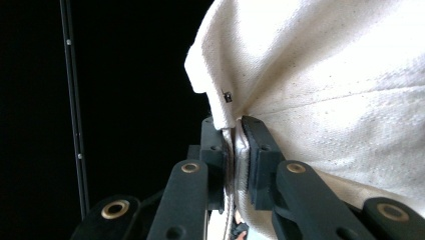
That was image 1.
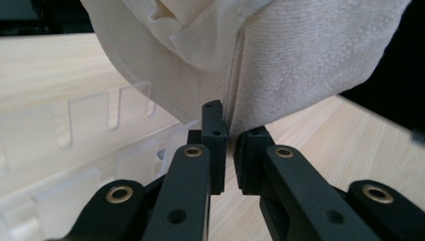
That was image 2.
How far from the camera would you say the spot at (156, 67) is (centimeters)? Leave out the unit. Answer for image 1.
112.0
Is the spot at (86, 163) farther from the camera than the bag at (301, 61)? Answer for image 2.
Yes
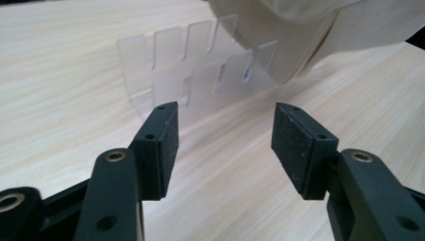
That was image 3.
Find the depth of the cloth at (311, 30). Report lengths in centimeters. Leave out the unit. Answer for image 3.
18.5
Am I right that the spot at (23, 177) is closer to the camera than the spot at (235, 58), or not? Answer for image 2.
No
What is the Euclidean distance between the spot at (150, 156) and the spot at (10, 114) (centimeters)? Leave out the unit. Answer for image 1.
64.7
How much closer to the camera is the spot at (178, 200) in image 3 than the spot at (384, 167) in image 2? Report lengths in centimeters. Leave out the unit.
12.3
